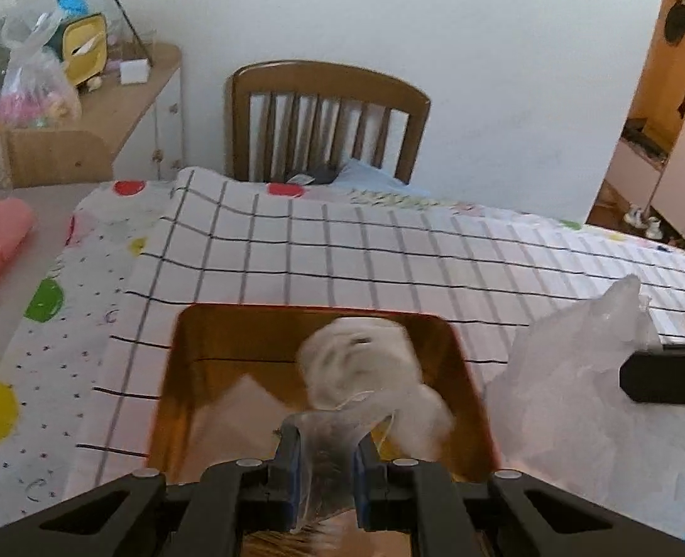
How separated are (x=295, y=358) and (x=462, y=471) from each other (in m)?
0.137

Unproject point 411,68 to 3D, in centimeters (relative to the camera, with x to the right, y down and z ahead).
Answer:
(17.5, -52.8, 109.3)

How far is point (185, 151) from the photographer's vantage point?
1.140m

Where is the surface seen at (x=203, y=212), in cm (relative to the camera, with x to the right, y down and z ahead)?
(-13.8, -6.8, 45.6)

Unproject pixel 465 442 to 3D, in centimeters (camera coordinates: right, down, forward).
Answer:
(7.5, 9.7, 26.5)

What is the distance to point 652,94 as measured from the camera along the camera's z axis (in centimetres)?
251.0

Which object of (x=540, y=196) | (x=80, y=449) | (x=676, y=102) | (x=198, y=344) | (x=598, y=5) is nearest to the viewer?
(x=80, y=449)

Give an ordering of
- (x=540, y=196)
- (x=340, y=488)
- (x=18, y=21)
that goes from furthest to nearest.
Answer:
(x=540, y=196) > (x=18, y=21) > (x=340, y=488)

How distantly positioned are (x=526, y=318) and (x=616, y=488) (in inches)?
12.06

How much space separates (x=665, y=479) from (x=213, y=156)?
3.925ft

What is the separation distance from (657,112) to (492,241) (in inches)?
115.96

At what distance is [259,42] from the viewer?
1.003 meters

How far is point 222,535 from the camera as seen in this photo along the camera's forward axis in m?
0.066

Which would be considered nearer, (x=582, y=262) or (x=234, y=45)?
(x=582, y=262)

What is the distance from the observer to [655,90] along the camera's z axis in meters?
2.480

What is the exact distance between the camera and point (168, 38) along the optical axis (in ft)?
3.137

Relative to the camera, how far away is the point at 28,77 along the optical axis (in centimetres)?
49.1

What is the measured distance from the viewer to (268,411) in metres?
0.258

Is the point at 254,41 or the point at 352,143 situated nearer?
the point at 254,41

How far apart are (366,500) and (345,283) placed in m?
0.334

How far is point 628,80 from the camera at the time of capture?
1.138 m
